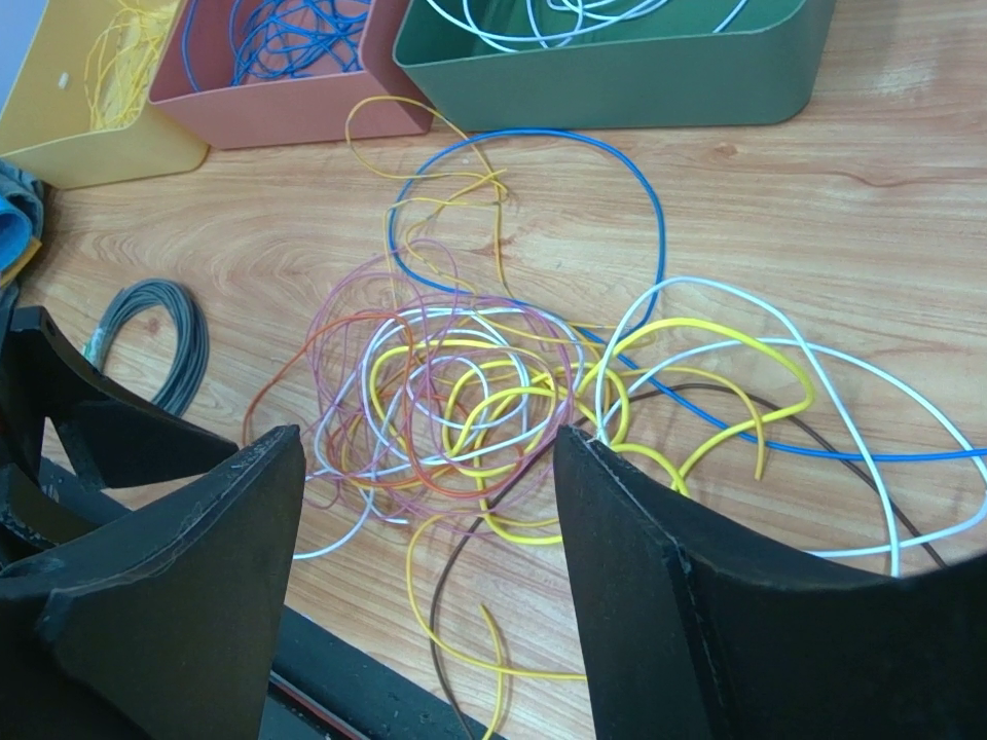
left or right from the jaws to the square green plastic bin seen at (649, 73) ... right
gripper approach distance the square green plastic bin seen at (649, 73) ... 18.0 cm
